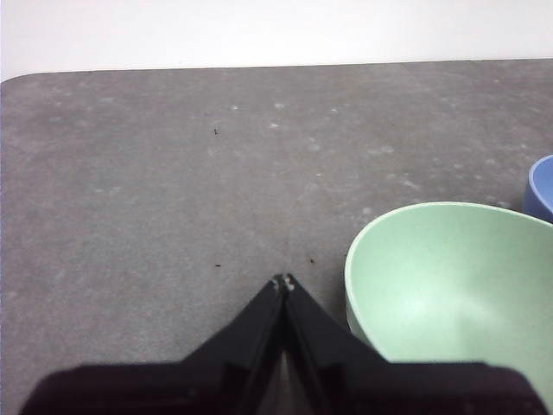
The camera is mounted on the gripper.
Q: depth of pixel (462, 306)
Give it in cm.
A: The depth is 25.4 cm.
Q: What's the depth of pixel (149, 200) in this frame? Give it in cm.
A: About 37.5 cm.
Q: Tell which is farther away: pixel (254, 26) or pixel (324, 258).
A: Probably pixel (254, 26).
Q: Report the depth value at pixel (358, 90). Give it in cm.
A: Somewhere near 63.2 cm.
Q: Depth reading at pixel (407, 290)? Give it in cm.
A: That's 25.2 cm.
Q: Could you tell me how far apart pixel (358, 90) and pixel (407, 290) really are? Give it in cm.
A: Around 45.3 cm, point to point.
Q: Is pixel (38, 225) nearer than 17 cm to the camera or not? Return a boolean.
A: False
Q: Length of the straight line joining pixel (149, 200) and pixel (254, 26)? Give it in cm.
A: It comes to 44.7 cm.
